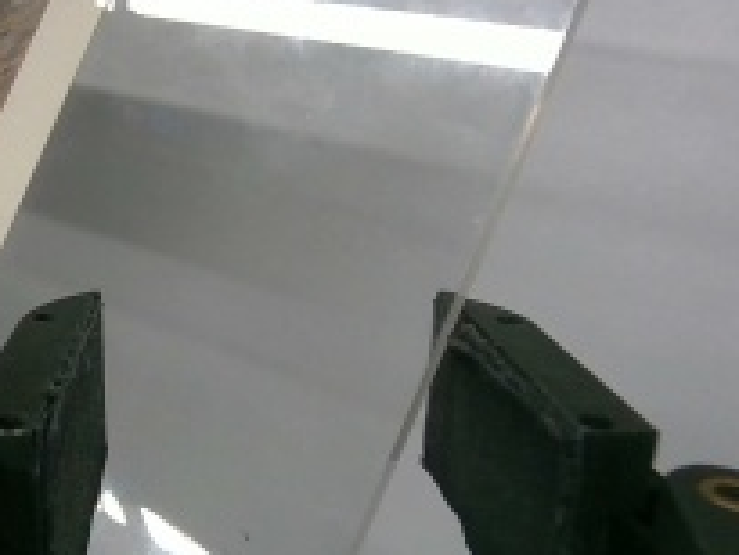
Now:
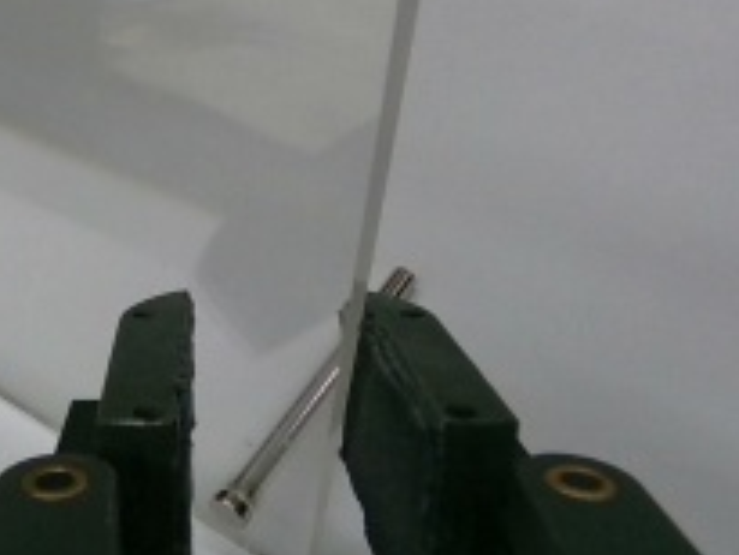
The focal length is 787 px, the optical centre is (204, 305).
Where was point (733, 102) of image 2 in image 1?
[709, 355]
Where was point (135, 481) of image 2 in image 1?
on the gripper
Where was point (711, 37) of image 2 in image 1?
[680, 264]
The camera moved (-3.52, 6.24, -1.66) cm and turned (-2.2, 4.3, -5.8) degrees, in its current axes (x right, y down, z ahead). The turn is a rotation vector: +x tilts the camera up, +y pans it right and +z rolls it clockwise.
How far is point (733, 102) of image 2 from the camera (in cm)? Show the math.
Match in image 1: (709, 355)
Lens distortion: small
With the camera's turn undone = (709, 355) rotated by (2.2, -4.3, 5.8) degrees = (622, 369)
Parallax in y = 369 - 102 = 267 px
Pixels from centre = 369 - 305 = 64 px
Depth = (focal length * move down - pixels from centre * move ahead) / parallax = (787 * 6.24 - 64 * (-1.66)) / 267 = (4910.88 - (-106.24)) / 267 = 5017.12 / 267 = 18.8 cm
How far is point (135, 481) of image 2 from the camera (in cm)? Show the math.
Match in image 1: it moves with the camera, so can't triangulate
Depth: about 7.7 cm
